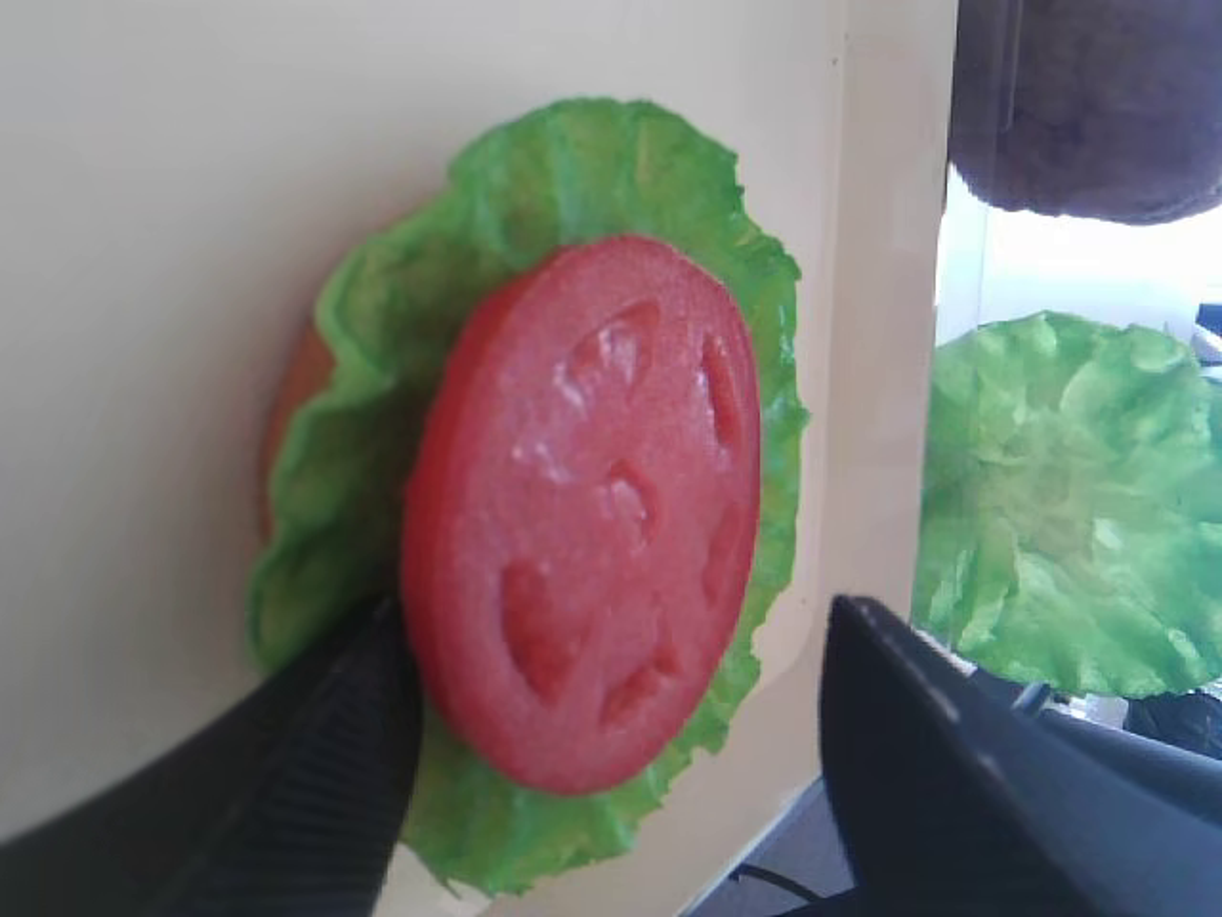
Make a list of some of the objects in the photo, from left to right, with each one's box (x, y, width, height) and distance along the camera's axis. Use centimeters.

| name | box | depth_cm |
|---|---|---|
| green lettuce leaf | [248, 99, 560, 795] | 11.3 |
| brown patty | [260, 321, 74, 220] | 11.7 |
| green lettuce leaf | [913, 313, 309, 384] | 28.1 |

